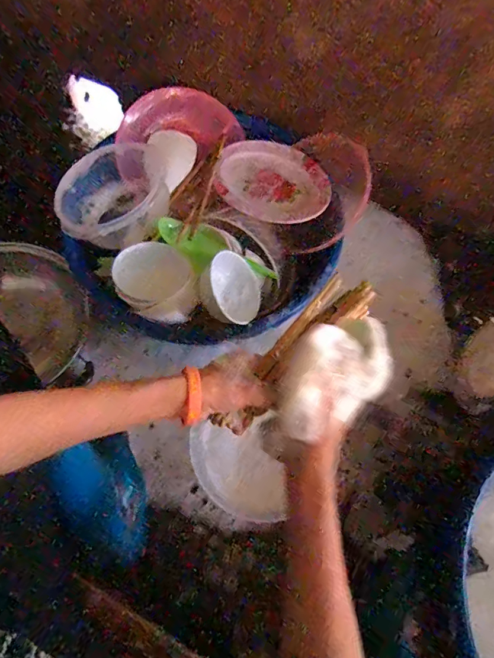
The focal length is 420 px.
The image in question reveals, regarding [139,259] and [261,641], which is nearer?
[261,641]

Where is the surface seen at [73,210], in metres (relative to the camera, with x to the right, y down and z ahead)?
(-0.278, -0.190, 0.677)

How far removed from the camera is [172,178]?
712 mm

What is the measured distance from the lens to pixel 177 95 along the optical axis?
70.6 cm

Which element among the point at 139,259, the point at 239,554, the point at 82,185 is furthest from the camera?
the point at 82,185

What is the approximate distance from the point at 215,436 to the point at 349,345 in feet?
1.012

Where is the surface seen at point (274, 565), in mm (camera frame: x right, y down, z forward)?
(25, 216, 386)

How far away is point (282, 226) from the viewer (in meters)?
0.691

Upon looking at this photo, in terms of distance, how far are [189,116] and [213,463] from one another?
579 millimetres

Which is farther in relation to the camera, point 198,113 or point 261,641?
point 198,113

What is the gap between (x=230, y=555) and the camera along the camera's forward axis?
0.398 meters

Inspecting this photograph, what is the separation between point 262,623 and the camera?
0.355 metres

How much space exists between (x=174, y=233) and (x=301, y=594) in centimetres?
50.3

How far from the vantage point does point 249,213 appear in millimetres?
702

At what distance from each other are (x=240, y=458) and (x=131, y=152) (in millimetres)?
530

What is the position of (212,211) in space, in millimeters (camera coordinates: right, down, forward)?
(-57, -194, 696)

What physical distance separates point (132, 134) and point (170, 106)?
7.9 cm

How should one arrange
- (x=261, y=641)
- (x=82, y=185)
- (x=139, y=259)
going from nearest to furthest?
(x=261, y=641) < (x=139, y=259) < (x=82, y=185)

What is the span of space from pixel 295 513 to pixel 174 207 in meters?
0.502

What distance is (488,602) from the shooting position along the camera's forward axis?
55.7cm

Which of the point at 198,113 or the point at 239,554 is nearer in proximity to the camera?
the point at 239,554

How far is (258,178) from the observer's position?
722mm

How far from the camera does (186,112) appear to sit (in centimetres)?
72.4
